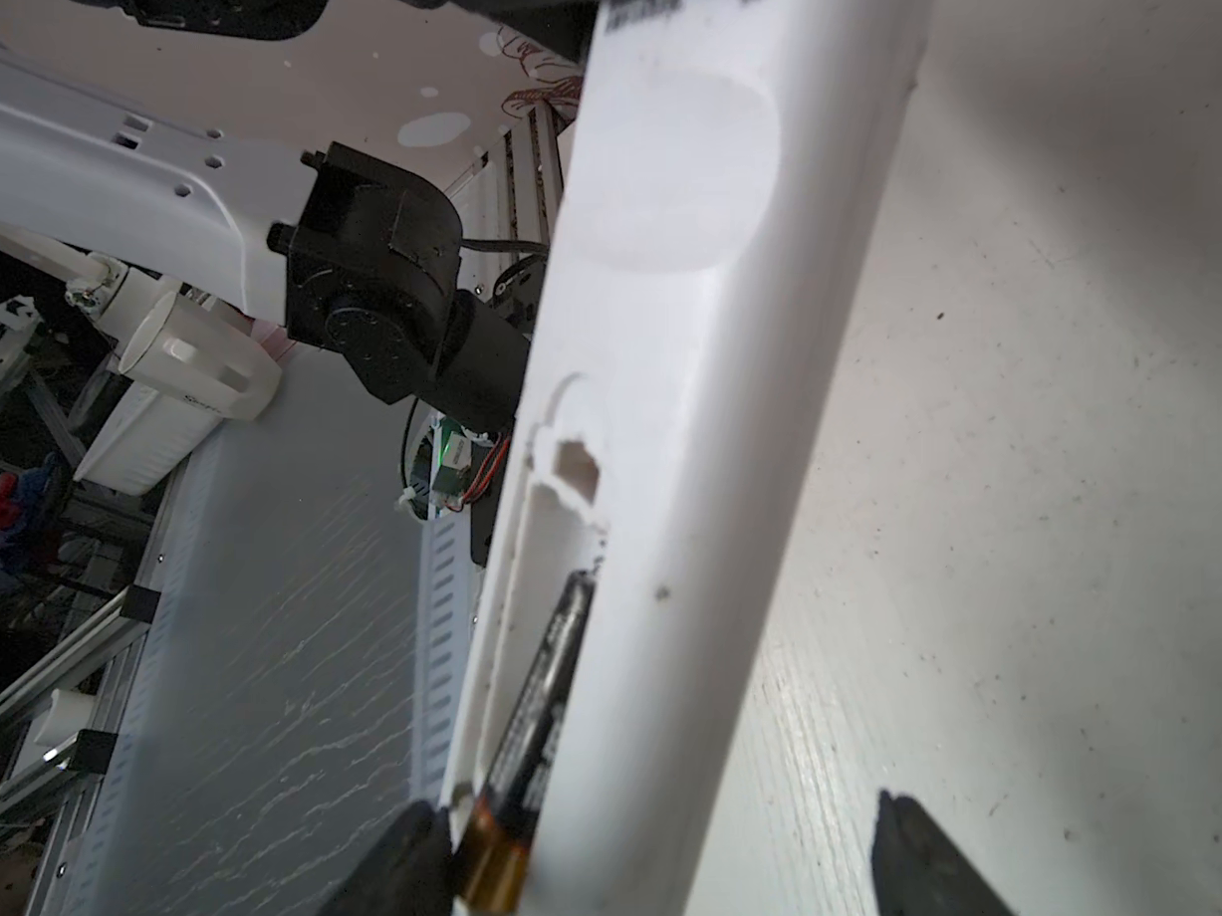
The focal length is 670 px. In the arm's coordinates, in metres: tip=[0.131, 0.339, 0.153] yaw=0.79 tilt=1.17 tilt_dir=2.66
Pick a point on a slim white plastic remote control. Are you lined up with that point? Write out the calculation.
Slim white plastic remote control: at (673, 324)
Where the gripper would land if lowered straight down: (655, 829)
Offset right in the image ≈ 0.031 m
Offset up in the image ≈ 0.039 m
Image right, in the arm's axes = (cos(yaw), sin(yaw)) = (cos(0.79), sin(0.79)) = (0.704, 0.710)
Image up, in the arm's axes = (-sin(yaw), cos(yaw)) = (-0.710, 0.704)
Move = offset right × image right + offset up × image up = 0.031 × (0.704, 0.710) + 0.039 × (-0.710, 0.704) = (-0.006, 0.049) m
Goal = tip + move = (0.131, 0.339) + (-0.006, 0.049) = (0.125, 0.388) m
Distance to move = √((-0.006)² + 0.049²) = 0.049 m
Lined up (within 0.02 m)? 0.049 ≥ 0.02, so no
